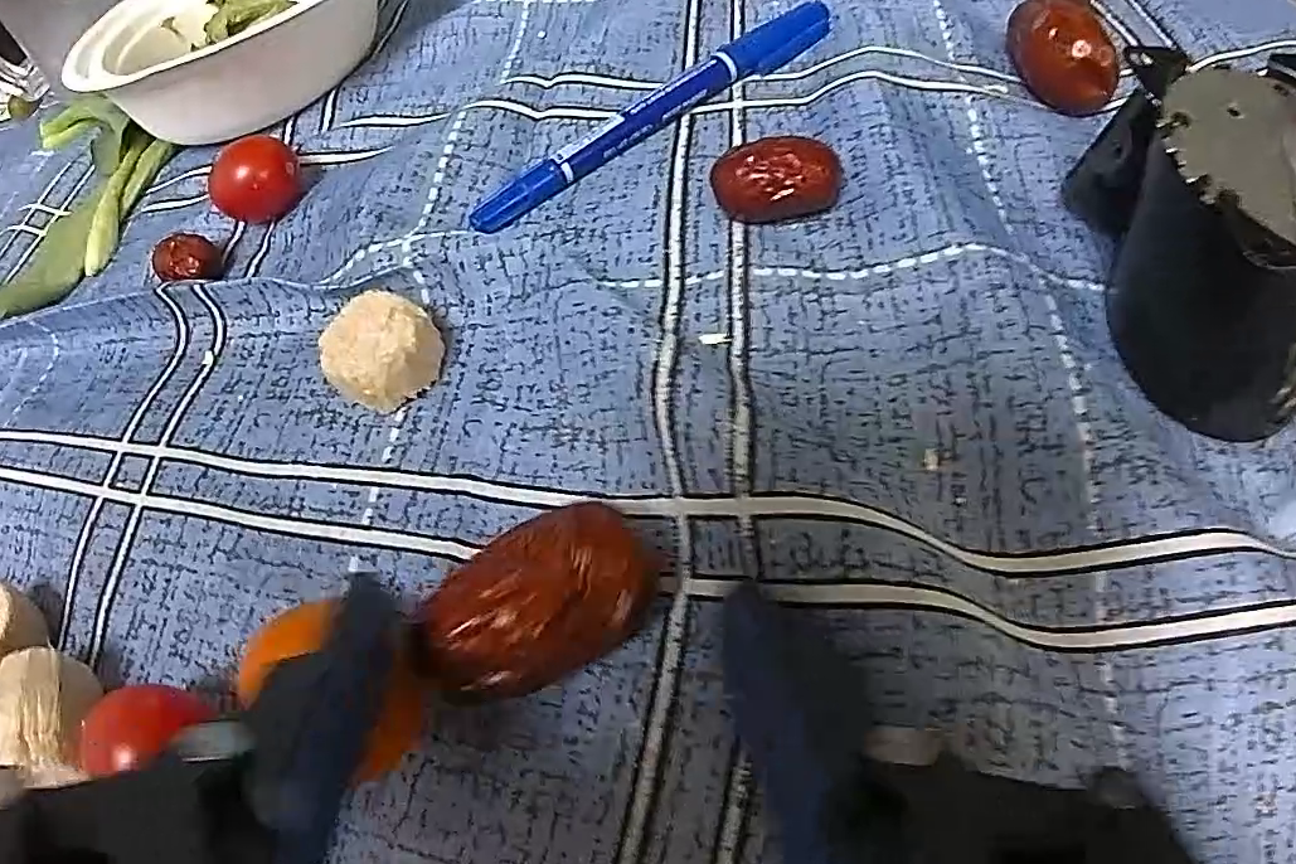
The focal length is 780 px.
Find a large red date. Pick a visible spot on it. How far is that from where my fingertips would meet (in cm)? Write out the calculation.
Where the fingertips would meet: at (555, 603), depth: about 12.9 cm
Large red date: at (558, 587), depth: about 12.0 cm
Forward = object depth - fingertip depth = 12.0 - 12.9 = -0.9 cm
Right of the fingertips: about 0.0 cm
Down from the fingertips: about -0.5 cm
Distance = sqrt(forward^2 + right^2 + down^2) = sqrt((-0.9)^2 + 0.0^2 + (-0.5)^2) = 1.0 cm
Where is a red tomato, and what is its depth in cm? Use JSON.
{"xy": [257, 178], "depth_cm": 22.8}
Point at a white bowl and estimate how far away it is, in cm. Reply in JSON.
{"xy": [194, 98], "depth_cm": 24.8}
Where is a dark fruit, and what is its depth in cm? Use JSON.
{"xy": [782, 178], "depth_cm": 17.0}
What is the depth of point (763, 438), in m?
0.137
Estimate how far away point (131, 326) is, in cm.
22.7
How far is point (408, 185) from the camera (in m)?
0.221
